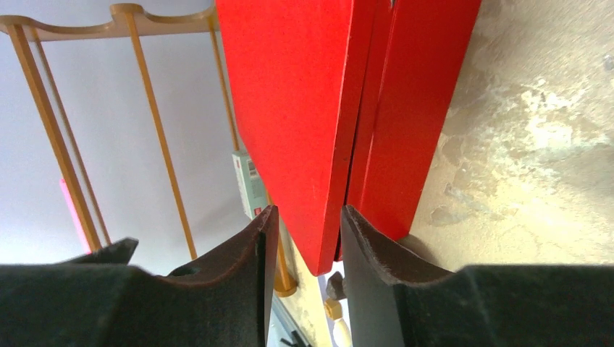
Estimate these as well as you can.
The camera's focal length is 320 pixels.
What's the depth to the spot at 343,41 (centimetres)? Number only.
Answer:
13.3
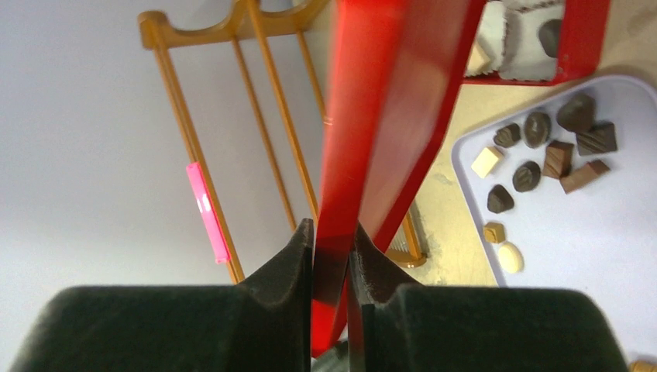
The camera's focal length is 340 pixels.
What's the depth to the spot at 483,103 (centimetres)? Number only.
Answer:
39.8
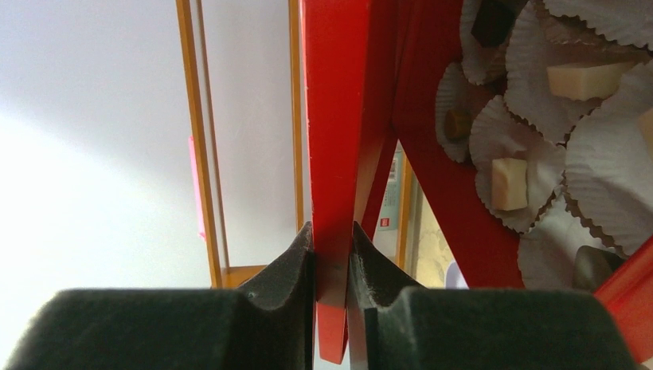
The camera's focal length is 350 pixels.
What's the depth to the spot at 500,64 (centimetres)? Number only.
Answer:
24.1
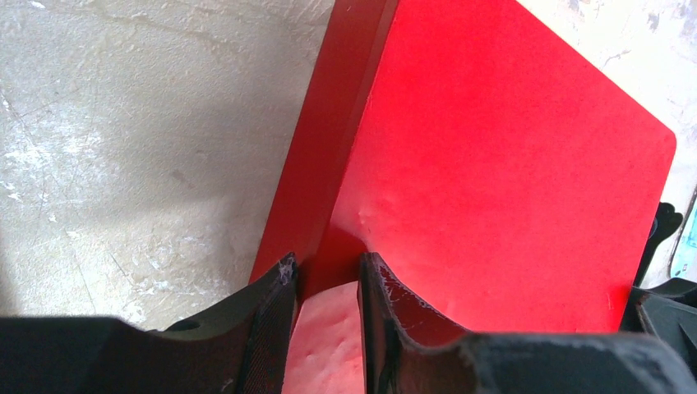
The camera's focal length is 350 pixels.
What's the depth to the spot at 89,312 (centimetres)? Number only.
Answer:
16.1
